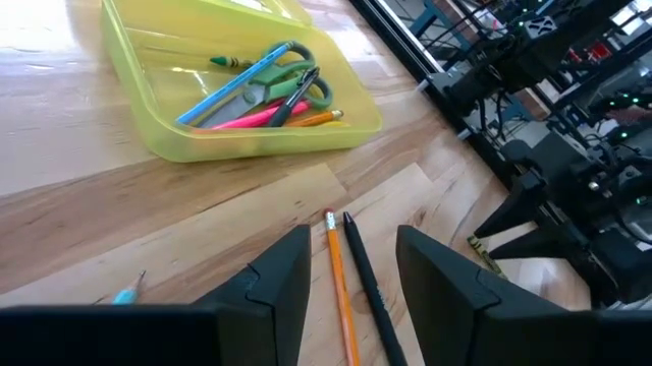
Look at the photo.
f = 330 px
Query: how far to strafe and how far to raise or lower to aim at the black pen located at (279, 117)
A rough figure will do.
Result: 5 centimeters to the left, 2 centimeters up.
Query: How far is the pink pen located at (257, 120) displaced sideways from the gripper fingers? A rough figure will do.
Result: 7 centimeters to the left.
Query: How far away is the orange pencil located at (331, 229) from the hand's fingertips? A rough figure will do.
Result: 15 centimeters.
Query: What's the remaining forward stroke to the pink pen located at (257, 120)? A rough figure will do.
Result: 17 centimeters.
